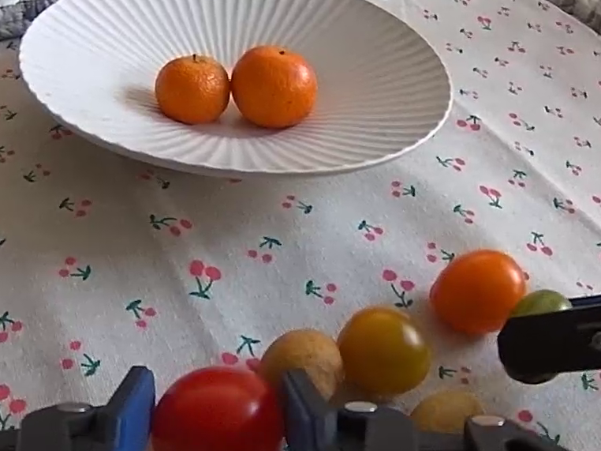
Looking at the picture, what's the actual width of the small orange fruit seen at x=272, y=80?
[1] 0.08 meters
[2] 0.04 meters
2
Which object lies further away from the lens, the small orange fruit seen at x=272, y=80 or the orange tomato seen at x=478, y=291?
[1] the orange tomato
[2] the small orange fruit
2
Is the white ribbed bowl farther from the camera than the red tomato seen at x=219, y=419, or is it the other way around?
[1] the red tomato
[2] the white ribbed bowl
2
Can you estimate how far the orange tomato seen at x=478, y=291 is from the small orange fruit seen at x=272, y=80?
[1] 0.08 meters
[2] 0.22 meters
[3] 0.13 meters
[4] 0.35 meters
3
